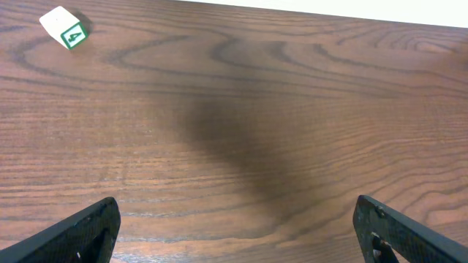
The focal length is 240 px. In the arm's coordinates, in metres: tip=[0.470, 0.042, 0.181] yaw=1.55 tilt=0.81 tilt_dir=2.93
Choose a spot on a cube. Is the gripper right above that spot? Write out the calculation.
Cube: at (62, 25)
Spot straight below the gripper: (199, 219)
Offset right in the picture ≈ -0.171 m
Offset up in the picture ≈ 0.205 m
Picture right, in the arm's axes = (cos(yaw), sin(yaw)) = (cos(1.55), sin(1.55)) = (0.021, 1.000)
Picture up, in the arm's axes = (-sin(yaw), cos(yaw)) = (-1.000, 0.021)
Move = offset right * picture right + offset up * picture up = -0.171 * (0.021, 1.000) + 0.205 * (-1.000, 0.021) = (-0.209, -0.167) m
Target = tip + move = (0.470, 0.042) + (-0.209, -0.167) = (0.261, -0.125) m
Distance to move = sqrt((-0.209)^2 + (-0.167)^2) = 0.268 m
Lined up (within 0.02 m)? 0.268 >= 0.02, so no
